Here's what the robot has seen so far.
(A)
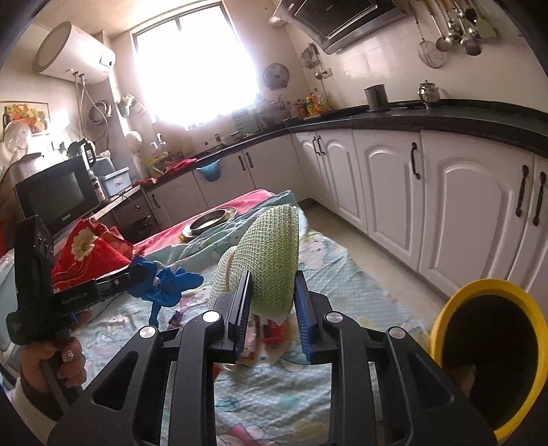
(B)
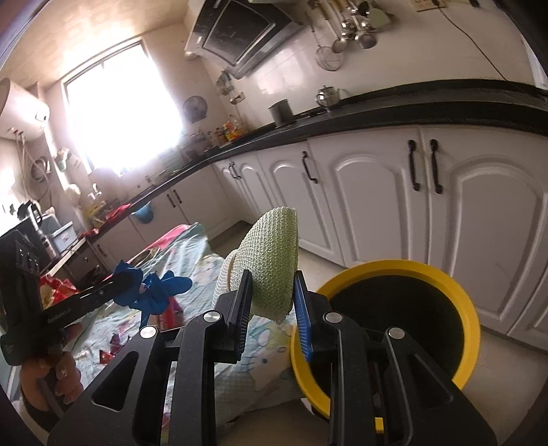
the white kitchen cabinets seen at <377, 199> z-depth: 561 millimetres
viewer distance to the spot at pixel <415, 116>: 315 millimetres
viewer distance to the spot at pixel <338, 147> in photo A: 1026 millimetres
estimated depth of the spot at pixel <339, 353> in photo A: 62 millimetres
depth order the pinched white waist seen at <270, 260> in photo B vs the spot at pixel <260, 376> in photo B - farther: The spot at pixel <260, 376> in photo B
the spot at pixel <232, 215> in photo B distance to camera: 1874 millimetres
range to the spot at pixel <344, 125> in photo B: 489 millimetres
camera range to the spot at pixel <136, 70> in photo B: 1523 millimetres
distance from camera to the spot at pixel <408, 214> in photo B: 488 millimetres
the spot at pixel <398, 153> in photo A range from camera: 625 millimetres
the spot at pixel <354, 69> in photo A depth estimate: 1175 millimetres
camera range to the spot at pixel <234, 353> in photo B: 68 millimetres
